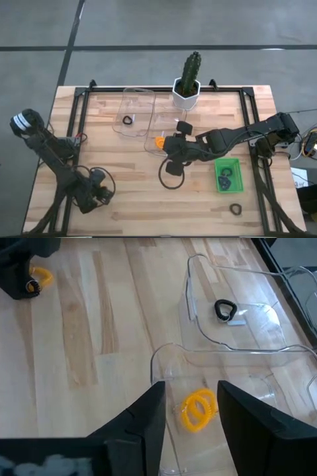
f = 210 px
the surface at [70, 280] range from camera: 16.3 inches
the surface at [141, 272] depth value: 17.7 inches
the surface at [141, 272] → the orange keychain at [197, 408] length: 11.7 inches
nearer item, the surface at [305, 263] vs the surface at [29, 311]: the surface at [29, 311]
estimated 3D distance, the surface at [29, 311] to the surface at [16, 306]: 0.9 inches
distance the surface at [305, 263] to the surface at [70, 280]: 94.1 inches
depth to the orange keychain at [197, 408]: 13.4 inches
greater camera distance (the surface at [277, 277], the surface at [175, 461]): the surface at [277, 277]
